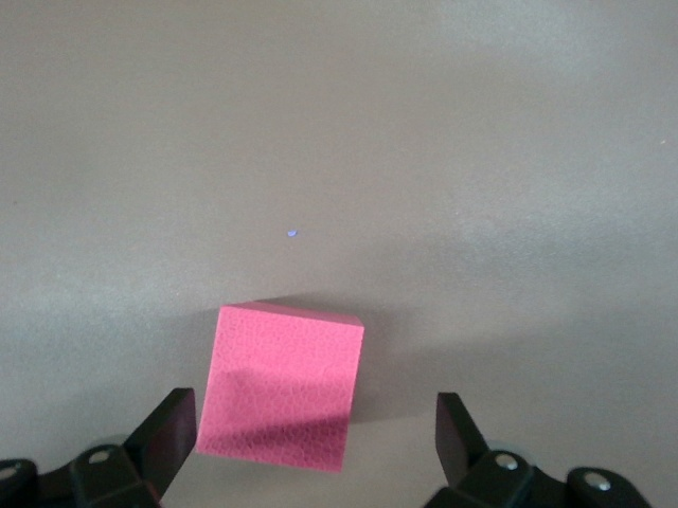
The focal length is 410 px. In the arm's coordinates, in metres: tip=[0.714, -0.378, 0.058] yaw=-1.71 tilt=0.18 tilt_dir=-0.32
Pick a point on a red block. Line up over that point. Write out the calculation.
Red block: pixel (281, 385)
Where the gripper would land: (316, 412)
Offset right in the image ≈ -0.014 m
Offset up in the image ≈ 0.011 m
Image right, in the arm's axes = (cos(yaw), sin(yaw)) = (cos(-1.71), sin(-1.71)) = (-0.139, -0.990)
Image up, in the arm's axes = (-sin(yaw), cos(yaw)) = (0.990, -0.139)
Move = offset right × image right + offset up × image up = -0.014 × (-0.139, -0.990) + 0.011 × (0.990, -0.139) = (0.013, 0.012) m
New position = tip + move = (0.714, -0.378) + (0.013, 0.012) = (0.727, -0.366) m
Distance to move = √(0.013² + 0.012²) = 0.018 m
Lined up before moving (within 0.02 m)? 0.018 < 0.02, so yes
